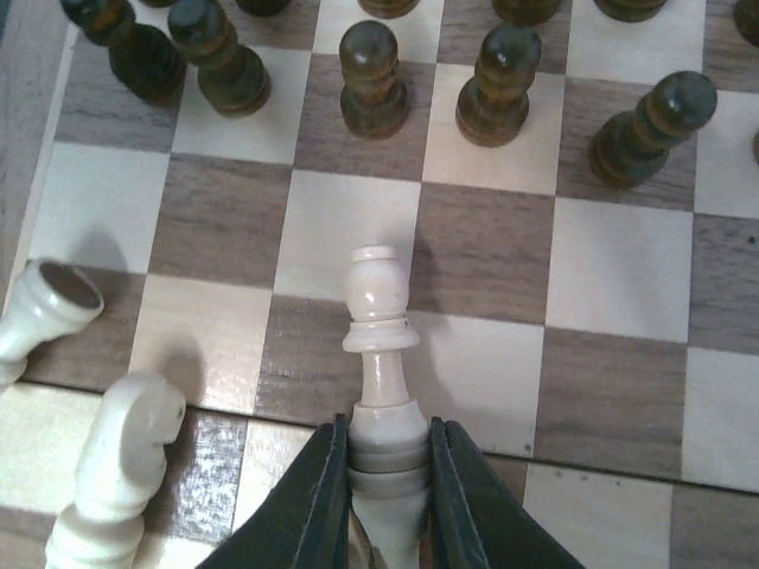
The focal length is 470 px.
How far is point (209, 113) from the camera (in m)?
0.113
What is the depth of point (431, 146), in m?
0.108
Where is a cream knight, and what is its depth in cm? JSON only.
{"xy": [119, 462], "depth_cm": 8.8}
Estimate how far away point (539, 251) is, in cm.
10.4
